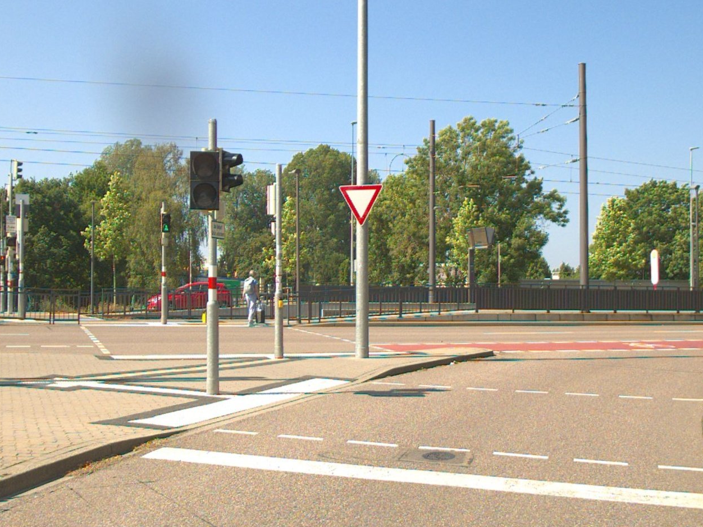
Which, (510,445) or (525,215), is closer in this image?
(510,445)

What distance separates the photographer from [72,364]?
49.0ft

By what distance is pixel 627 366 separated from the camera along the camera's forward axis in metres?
16.7

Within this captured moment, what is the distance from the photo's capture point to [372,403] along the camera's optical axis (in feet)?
37.5

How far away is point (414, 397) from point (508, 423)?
2268mm

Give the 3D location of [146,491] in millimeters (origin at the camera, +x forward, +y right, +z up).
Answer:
(6424, -1468, -1562)

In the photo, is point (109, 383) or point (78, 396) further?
point (109, 383)

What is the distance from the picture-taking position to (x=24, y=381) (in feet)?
42.5

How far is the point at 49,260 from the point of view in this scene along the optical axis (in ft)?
251

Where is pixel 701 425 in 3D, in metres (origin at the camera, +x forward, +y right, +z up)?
(10.15, 3.87, -1.71)

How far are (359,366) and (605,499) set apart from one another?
8.97 metres

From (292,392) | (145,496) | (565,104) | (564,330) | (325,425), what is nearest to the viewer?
(145,496)

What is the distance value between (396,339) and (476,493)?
15.2 metres

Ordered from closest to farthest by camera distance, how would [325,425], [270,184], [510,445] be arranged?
[510,445] < [325,425] < [270,184]

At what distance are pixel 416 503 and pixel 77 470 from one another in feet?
9.02

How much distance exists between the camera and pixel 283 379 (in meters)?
13.9

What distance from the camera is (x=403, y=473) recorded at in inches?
287

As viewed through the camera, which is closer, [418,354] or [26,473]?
[26,473]

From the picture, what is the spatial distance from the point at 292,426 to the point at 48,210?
242 ft

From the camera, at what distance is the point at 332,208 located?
17.2 metres

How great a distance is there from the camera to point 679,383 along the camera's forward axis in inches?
561

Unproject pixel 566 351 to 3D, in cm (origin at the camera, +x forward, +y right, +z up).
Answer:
(1994, 469, -183)

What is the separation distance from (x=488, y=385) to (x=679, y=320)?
21.9m
